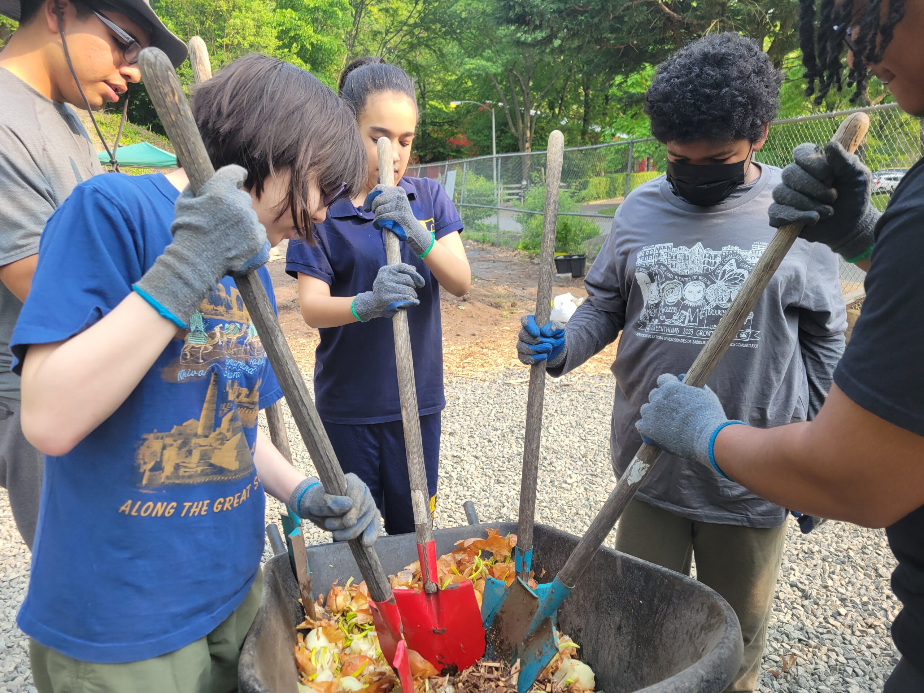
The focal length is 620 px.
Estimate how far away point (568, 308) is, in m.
5.883
